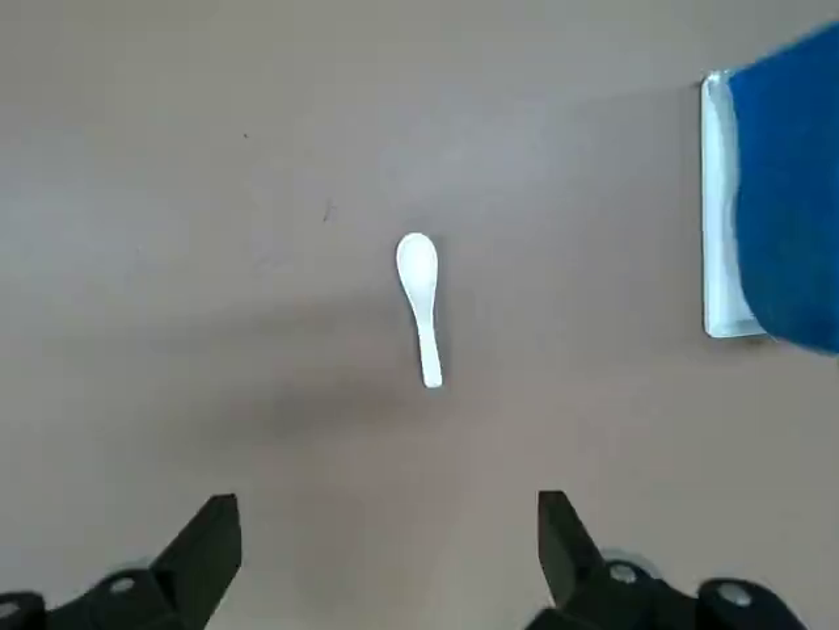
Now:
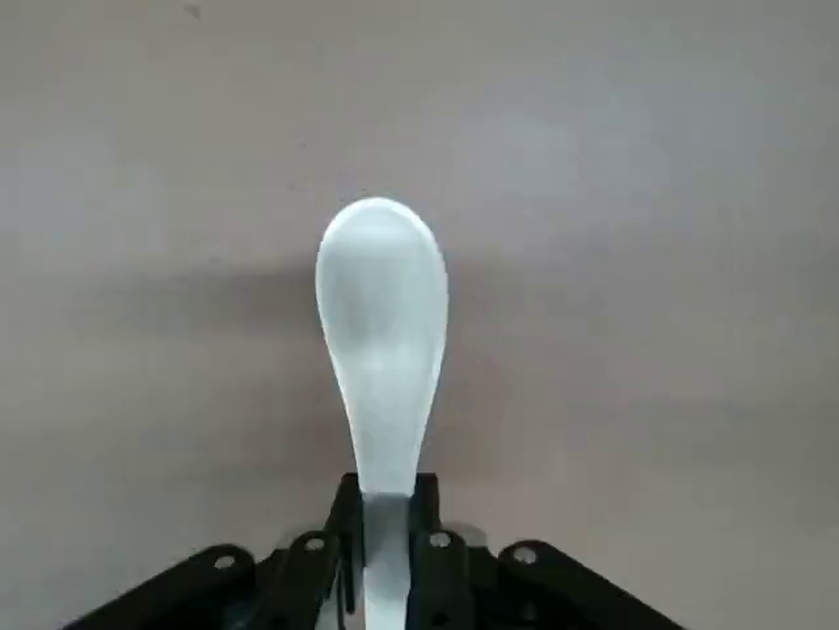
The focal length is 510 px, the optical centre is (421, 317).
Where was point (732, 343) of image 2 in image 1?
[529, 278]
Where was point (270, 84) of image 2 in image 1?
[279, 167]
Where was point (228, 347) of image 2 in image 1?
[267, 307]
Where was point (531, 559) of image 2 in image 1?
on the gripper
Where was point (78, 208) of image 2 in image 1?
[178, 239]
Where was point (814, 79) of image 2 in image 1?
[546, 146]
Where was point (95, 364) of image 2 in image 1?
[191, 325]
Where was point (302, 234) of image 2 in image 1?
[302, 242]
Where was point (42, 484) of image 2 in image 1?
[163, 399]
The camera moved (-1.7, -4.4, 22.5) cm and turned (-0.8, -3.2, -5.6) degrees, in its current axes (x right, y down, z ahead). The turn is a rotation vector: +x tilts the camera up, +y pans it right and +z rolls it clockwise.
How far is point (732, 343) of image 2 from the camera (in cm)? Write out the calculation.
In image 1: (529, 278)
Lens distortion: small
Without the rotation = (529, 278) rotated by (0.8, 3.2, 5.6) degrees = (563, 283)
Parallax in x = 563 - 732 = -169 px
Pixels from centre = 563 - 421 = 142 px
Depth = (focal length · move right - pixels from centre · move ahead) / parallax = (510 · (-1.7) - 142 · 22.5) / (-169) = (-867 - 3195) / (-169) = -4062 / (-169) = 24.0 cm
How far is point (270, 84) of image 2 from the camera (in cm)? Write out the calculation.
In image 1: (279, 167)
Lens distortion: small
Without the rotation = (279, 167) rotated by (0.8, 3.2, 5.6) degrees = (324, 150)
Parallax in y = 150 - 84 = 66 px
Pixels from centre = 150 - 317 = -167 px
Depth = (focal length · move down - pixels from centre · move ahead) / parallax = (510 · (-4.4) - (-167) · 22.5) / 66 = (-2244 - (-3757.5)) / 66 = 1513.5 / 66 = 22.9 cm
